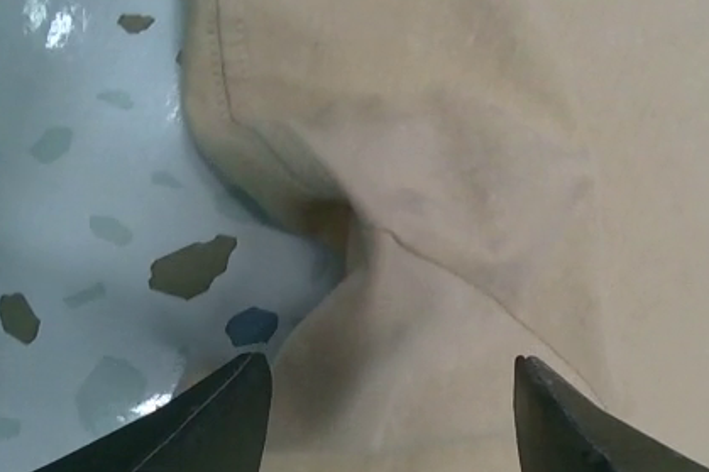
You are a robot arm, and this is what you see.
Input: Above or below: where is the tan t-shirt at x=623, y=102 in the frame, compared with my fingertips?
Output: Above.
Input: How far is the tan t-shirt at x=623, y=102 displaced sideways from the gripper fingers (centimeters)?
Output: 8.7 centimeters right.
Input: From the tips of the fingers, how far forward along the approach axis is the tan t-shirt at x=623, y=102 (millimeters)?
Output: 137 millimeters.
